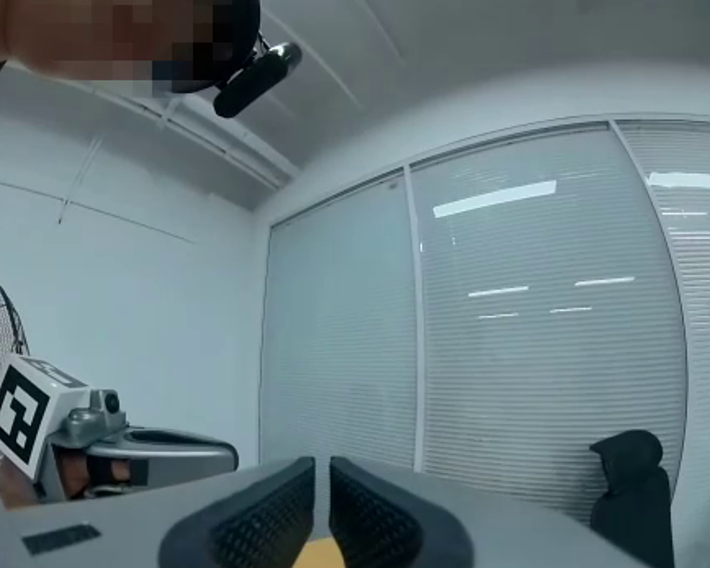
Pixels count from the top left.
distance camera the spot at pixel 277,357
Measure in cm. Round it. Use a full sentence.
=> Along the camera's viewing axis, the spot at pixel 277,357 is 148 cm out.
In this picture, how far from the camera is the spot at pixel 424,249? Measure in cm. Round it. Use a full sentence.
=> The distance between the lens and the spot at pixel 424,249 is 117 cm.
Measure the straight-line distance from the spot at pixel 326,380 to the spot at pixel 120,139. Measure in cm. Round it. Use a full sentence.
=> The straight-line distance between the spot at pixel 326,380 and the spot at pixel 120,139 is 211 cm.
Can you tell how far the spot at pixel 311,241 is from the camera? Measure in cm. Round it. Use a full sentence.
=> Seen from the camera, the spot at pixel 311,241 lies at a depth of 159 cm.
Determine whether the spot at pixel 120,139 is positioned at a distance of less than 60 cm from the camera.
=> No
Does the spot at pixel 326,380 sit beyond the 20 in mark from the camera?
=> Yes
